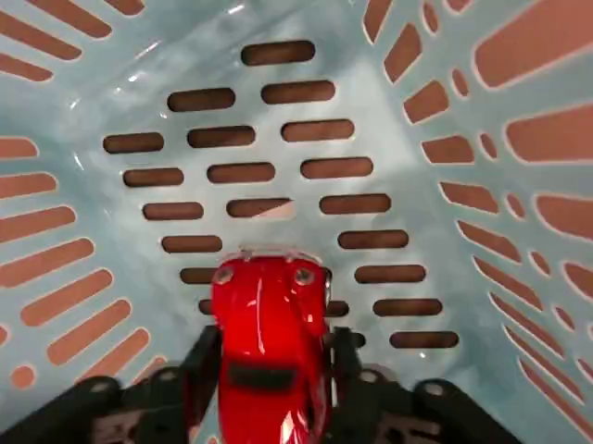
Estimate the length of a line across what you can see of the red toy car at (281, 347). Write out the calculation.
Physical span ≈ 3.7 cm
Opposite edges: (223, 348), (324, 347)
Apparent span = √((324 - 223)² + (348 - 347)²) = 101 px
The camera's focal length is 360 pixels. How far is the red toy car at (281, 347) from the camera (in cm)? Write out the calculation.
Distance = focal length × physical span / apparent span = 360 × 3.7 / 101 = 13.2 cm
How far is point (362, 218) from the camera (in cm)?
19.4
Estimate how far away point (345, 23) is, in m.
0.17
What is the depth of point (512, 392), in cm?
18.5
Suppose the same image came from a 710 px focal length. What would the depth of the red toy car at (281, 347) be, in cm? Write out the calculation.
Distance = focal length × physical span / apparent span = 710 × 3.7 / 101 = 26.0 cm
